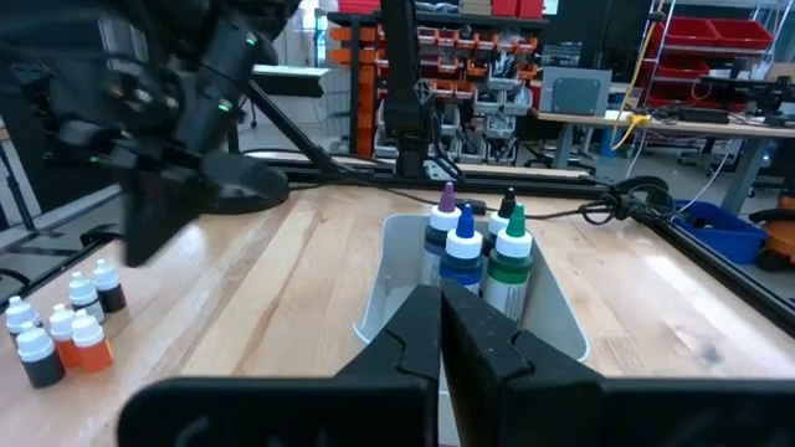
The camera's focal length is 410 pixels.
Suppose the arm on whichever side of the frame is closer handles the small white bottle cap seen at [34, 343]. Is that the right-side arm? Answer: no
Bucketing x into two bins where bin 0 is the left half, which does the orange bottle seen at [92, 345] fall in, column 1 or column 0? Answer: column 0
Suppose two copies of the orange bottle seen at [92, 345] slid sideways at the same speed in opposite directions. Which way, left or right, is the one that exits the photo last going? Answer: right
